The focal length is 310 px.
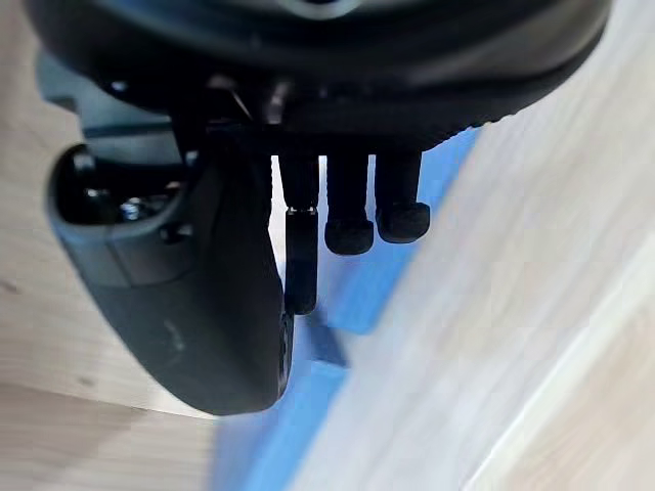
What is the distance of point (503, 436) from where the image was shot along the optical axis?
13.6 cm

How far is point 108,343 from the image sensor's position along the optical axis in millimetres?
408

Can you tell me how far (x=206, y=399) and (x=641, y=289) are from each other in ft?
0.522

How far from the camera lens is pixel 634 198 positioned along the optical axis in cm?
11.4

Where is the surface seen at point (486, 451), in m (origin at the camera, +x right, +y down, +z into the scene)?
(0.070, 0.092, 0.140)

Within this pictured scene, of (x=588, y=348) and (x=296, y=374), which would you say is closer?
(x=588, y=348)

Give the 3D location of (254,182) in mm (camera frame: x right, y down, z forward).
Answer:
(-17, -15, 67)

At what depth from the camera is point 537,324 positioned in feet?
0.441

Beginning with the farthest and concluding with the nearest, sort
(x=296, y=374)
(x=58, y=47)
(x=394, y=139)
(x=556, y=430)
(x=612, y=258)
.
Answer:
(x=296, y=374) > (x=556, y=430) > (x=612, y=258) > (x=394, y=139) > (x=58, y=47)

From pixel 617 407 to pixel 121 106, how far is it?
0.701ft

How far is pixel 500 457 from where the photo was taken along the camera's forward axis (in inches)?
5.43

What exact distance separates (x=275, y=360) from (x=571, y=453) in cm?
15.8

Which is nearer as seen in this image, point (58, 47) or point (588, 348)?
point (58, 47)

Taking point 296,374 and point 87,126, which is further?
point 296,374

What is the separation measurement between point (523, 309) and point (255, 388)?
12.3 cm

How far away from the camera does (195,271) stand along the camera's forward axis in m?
0.049

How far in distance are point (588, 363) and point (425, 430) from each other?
8.7 cm

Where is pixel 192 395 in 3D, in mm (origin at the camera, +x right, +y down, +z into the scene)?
(-34, 35, 75)

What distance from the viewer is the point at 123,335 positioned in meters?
0.055

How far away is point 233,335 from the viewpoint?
0.062 metres

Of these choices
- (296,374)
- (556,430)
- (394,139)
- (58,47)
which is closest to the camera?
(58,47)

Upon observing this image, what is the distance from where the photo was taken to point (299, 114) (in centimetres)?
5.5

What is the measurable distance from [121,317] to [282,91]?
0.046 m
